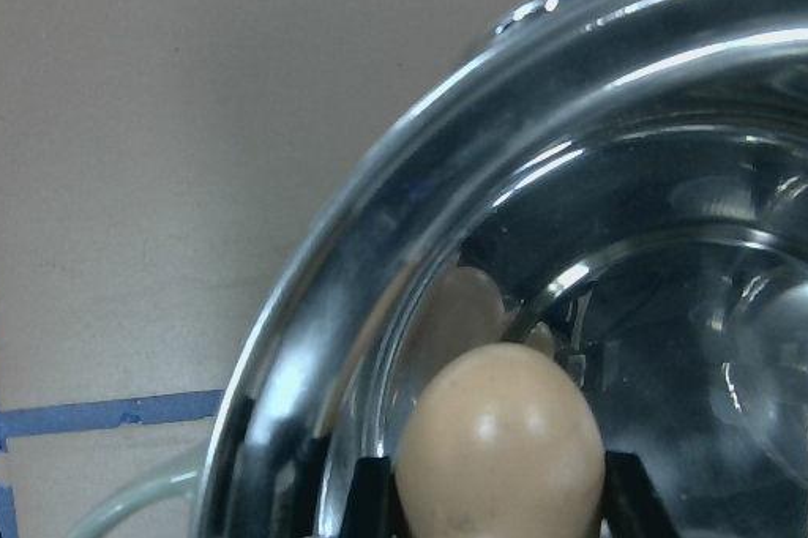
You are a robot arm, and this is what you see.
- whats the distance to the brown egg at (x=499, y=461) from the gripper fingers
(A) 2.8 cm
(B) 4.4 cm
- A
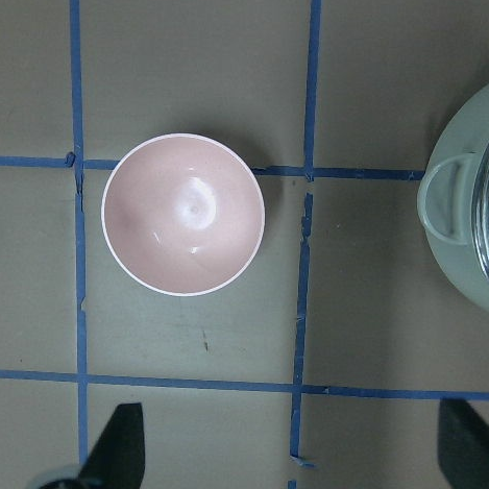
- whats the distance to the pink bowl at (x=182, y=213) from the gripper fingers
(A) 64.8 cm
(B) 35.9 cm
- B
